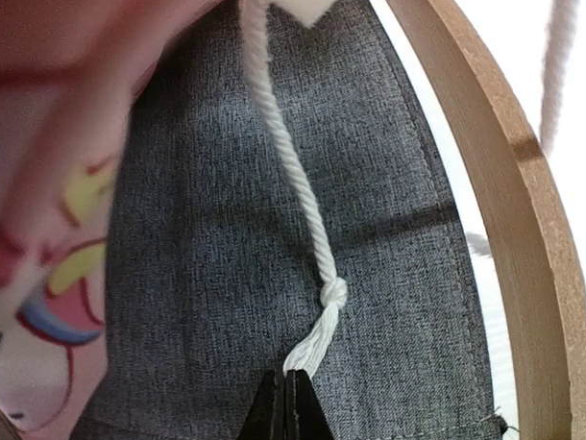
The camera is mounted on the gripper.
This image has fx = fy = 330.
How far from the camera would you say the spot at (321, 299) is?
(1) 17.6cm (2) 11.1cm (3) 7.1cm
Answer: 2
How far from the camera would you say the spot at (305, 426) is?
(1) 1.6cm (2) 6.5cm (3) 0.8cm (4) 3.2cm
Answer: 2
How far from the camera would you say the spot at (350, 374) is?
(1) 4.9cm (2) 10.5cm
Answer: 2
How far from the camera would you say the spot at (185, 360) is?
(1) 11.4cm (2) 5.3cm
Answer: 1
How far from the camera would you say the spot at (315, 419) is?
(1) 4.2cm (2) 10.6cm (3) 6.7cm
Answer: 3
